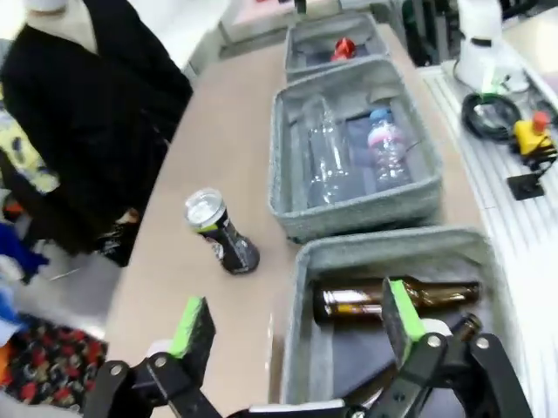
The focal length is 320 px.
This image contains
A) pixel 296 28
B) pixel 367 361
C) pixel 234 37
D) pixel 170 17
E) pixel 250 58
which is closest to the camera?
pixel 367 361

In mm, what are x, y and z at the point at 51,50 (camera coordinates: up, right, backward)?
(366, -512, -510)

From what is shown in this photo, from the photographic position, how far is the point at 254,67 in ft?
2.750

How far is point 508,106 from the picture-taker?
1.961 feet

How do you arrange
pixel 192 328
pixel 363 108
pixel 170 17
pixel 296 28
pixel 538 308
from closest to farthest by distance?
pixel 192 328 < pixel 538 308 < pixel 363 108 < pixel 296 28 < pixel 170 17

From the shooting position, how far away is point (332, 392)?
31.2cm

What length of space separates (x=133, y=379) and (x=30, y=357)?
792 millimetres

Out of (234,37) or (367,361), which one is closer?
(367,361)

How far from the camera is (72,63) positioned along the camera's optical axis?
1.862 ft

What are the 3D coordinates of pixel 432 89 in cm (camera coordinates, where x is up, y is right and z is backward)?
(33.8, 41.4, -74.6)

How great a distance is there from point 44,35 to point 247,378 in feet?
2.572

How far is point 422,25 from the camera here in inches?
64.36

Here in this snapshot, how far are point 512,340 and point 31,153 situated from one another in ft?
3.794

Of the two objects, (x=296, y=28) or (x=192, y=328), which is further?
(x=296, y=28)

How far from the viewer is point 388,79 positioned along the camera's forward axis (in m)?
0.500

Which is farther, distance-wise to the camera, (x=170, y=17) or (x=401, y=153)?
(x=170, y=17)

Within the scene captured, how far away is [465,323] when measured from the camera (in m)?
0.283

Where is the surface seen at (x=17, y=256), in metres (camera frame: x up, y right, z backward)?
(-0.275, -1.679, -1.522)

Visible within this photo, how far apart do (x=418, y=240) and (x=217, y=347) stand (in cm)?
28.7

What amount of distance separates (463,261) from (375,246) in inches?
4.45

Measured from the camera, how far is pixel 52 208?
2.911 ft

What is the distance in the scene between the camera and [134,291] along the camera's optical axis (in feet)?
1.648

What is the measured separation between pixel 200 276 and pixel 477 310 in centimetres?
38.9
